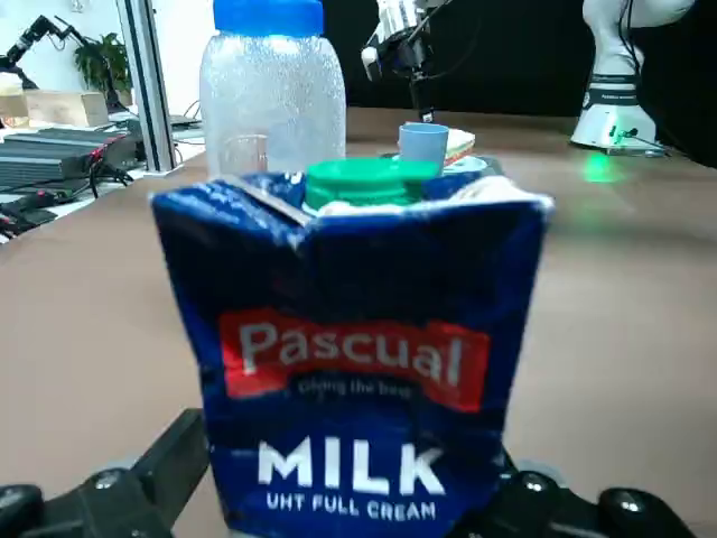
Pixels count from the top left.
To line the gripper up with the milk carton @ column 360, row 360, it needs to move 0.9 centimetres to the right.
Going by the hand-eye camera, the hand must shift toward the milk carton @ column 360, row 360 up.
